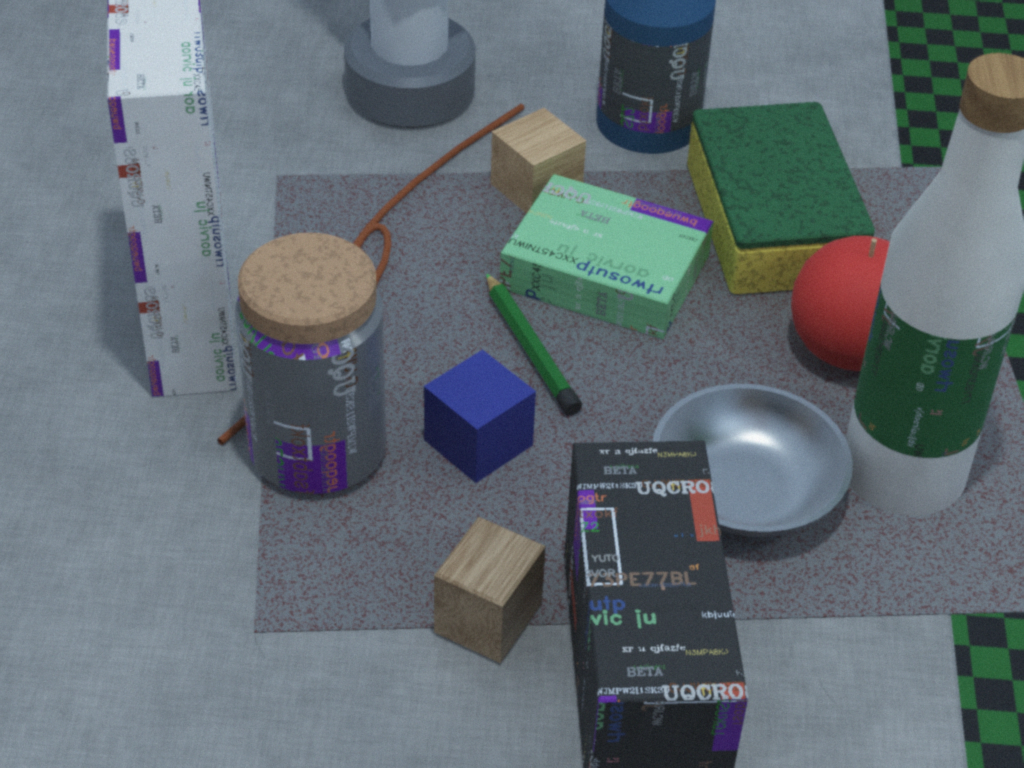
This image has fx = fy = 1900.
Query: Depth difference? the spot at (1021,310) vs. the block at (479,415).
a: 1.42 m
b: 2.00 m
c: 1.01 m
Result: a
Query: If I'm looking through this camera, how far away is the spot at (380,15)?
a: 1.68 m
b: 1.06 m
Result: b
Query: Taking the box at (171,192) as the reference, how far behind it is the spot at (574,99) in depth?
a: 0.27 m
b: 0.58 m
Result: a
Query: Say the depth of the pencil at (534,348).
a: 1.37 m
b: 0.95 m
Result: b
Query: So how much further back is the spot at (933,14) than the spot at (393,335), then?
a: 0.53 m
b: 1.78 m
c: 0.97 m
d: 3.26 m
Result: b
